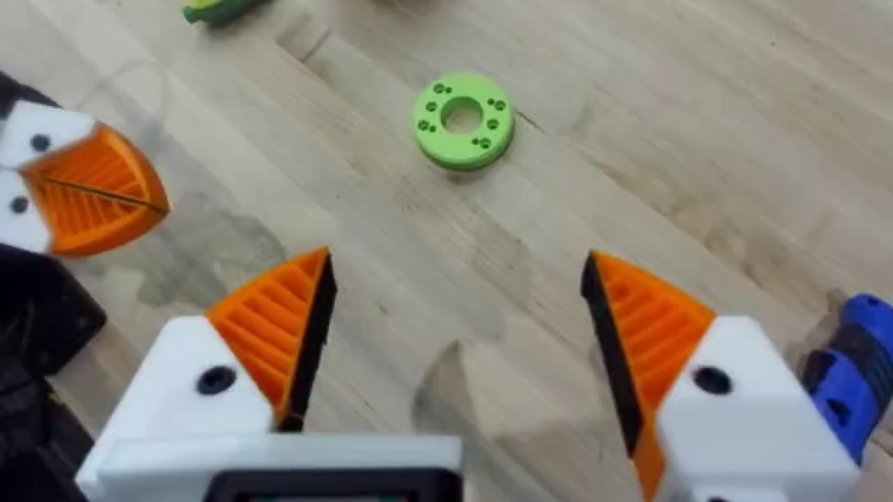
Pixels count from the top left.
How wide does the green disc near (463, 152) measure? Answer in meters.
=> 0.088 m.
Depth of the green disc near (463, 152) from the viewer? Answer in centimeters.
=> 43.6 cm.
